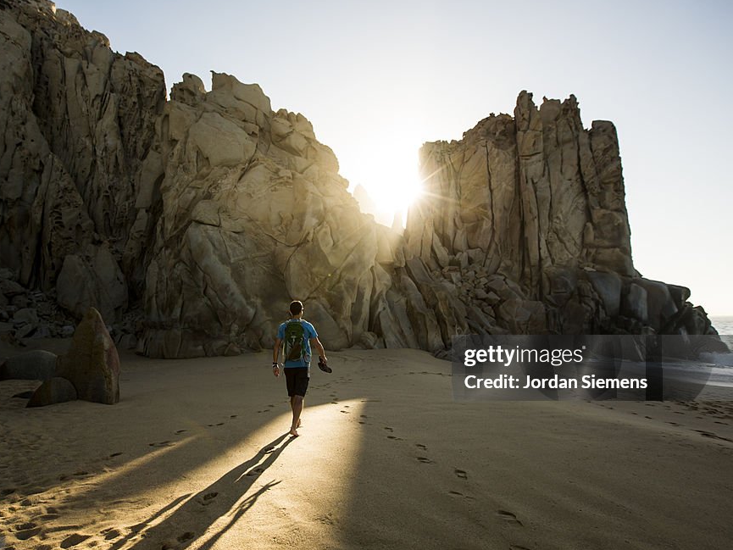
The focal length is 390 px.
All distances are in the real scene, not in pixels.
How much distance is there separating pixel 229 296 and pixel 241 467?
12.5 meters

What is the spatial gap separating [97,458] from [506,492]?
428cm

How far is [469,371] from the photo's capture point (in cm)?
1501

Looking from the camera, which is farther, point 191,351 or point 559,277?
point 559,277

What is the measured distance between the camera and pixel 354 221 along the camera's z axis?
59.7 ft

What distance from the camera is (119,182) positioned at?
2213 centimetres

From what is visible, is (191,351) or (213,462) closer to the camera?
(213,462)

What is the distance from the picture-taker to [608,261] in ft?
93.8

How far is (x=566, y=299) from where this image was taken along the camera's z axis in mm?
26993

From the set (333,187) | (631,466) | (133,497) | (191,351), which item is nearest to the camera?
(133,497)

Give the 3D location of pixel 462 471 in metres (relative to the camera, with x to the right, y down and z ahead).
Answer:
(0.96, 1.97, 3.89)

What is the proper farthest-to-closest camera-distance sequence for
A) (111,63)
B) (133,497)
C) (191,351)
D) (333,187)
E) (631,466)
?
(111,63)
(333,187)
(191,351)
(631,466)
(133,497)

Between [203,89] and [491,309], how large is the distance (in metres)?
22.0

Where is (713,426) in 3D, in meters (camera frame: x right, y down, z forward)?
(6.40, 2.78, 7.12)

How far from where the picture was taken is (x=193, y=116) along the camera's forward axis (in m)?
18.7

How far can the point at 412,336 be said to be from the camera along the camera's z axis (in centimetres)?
1995

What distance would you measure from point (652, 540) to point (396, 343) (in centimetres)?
1613

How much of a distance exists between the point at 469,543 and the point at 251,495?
5.93 feet

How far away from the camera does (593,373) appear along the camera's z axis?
1656 cm

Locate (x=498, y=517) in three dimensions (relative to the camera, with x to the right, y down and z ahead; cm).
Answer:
(102, 186, 298)

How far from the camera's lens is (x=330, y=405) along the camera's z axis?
7.19 meters

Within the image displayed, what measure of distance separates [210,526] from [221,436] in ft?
8.62

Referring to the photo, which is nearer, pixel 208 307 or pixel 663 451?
pixel 663 451
